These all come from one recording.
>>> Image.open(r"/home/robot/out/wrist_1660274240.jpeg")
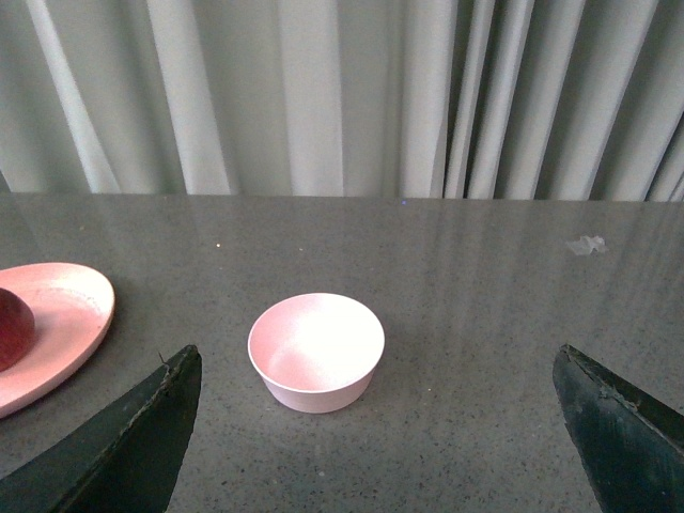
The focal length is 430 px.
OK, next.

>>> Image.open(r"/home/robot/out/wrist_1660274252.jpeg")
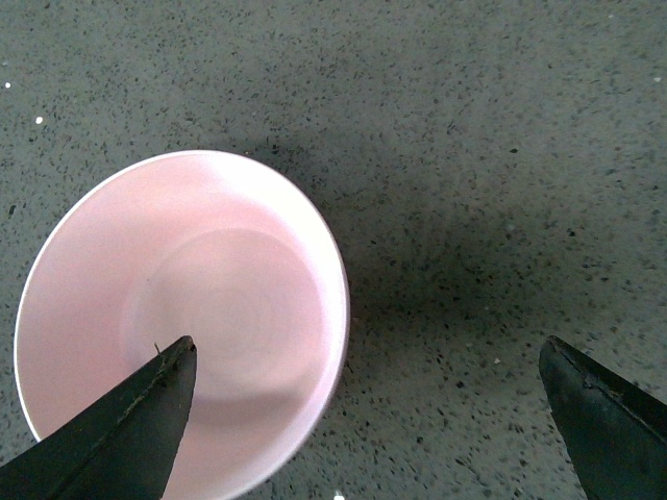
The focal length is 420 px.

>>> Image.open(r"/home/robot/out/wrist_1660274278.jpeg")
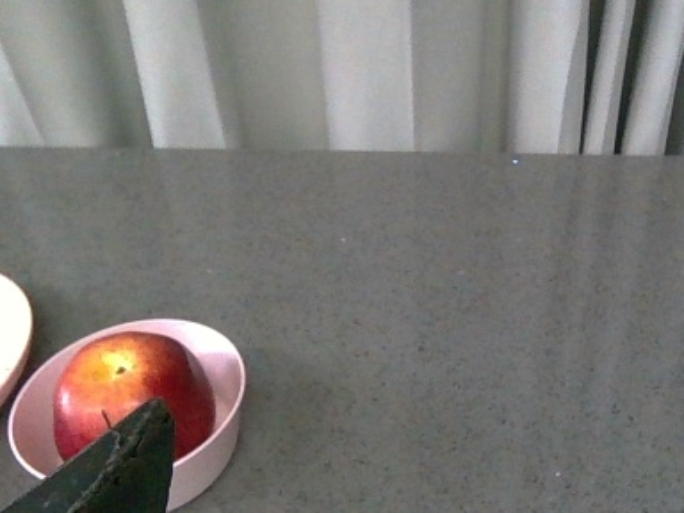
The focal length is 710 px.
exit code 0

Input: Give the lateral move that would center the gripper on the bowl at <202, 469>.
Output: left: 114 mm
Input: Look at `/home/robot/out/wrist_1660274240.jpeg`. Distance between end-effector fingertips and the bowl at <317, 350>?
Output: 333 mm
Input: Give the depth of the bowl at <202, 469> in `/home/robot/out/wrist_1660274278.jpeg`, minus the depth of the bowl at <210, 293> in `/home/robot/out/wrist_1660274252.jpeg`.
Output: 179 mm
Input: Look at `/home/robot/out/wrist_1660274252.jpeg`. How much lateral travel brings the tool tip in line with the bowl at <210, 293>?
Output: left: 63 mm
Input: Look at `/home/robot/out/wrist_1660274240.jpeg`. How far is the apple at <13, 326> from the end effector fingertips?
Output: 437 mm
